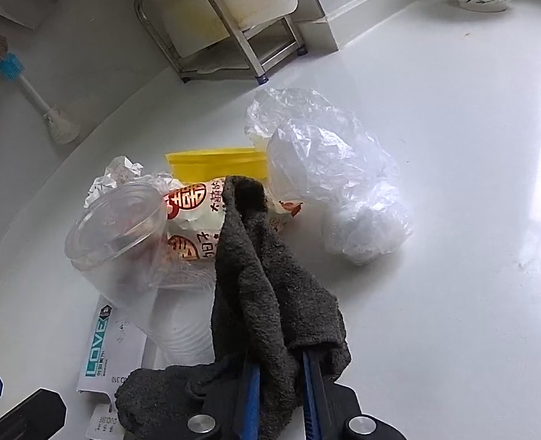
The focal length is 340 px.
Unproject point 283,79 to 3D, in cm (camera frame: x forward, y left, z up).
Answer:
(36.3, -1.4, 15.8)

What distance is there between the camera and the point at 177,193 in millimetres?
197

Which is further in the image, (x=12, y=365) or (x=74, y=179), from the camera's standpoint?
(x=74, y=179)

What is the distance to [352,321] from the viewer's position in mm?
153

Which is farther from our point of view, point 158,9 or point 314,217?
point 158,9

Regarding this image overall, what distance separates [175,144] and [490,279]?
334 mm

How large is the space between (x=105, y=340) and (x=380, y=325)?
0.161 metres

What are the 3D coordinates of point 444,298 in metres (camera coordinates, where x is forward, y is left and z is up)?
(0.140, -0.080, -0.034)

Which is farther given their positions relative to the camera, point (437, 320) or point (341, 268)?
point (341, 268)

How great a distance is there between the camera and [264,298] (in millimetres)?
107

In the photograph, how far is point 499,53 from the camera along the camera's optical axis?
0.819 feet

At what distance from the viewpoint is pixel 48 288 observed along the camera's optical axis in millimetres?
313

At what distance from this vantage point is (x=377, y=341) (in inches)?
5.56

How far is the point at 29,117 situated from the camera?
40.6 centimetres

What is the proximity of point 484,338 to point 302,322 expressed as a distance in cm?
8.3

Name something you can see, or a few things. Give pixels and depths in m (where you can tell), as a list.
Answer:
- clear plastic bag (333,178)
- dark grey cloth (271,301): 0.107 m

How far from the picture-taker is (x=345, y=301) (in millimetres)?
162

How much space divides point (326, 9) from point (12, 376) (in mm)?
530
